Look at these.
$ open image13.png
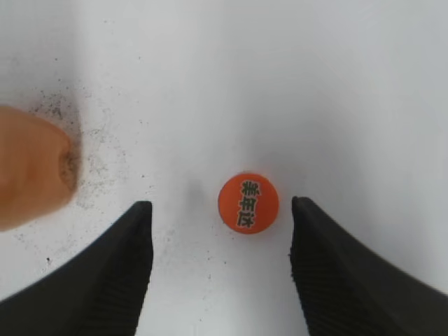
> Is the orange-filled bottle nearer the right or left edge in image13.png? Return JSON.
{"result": "left"}
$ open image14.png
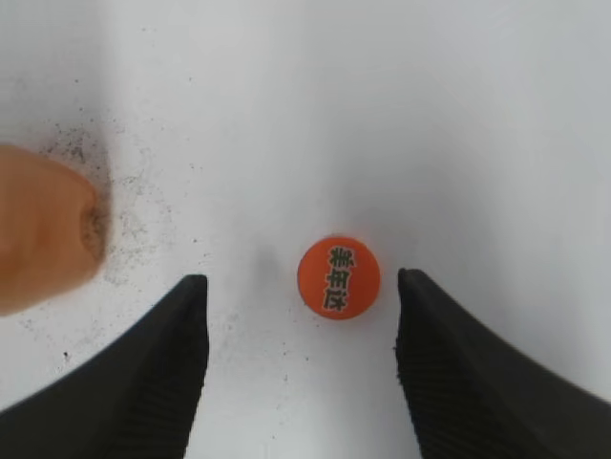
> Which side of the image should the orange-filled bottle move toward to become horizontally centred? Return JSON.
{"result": "right"}
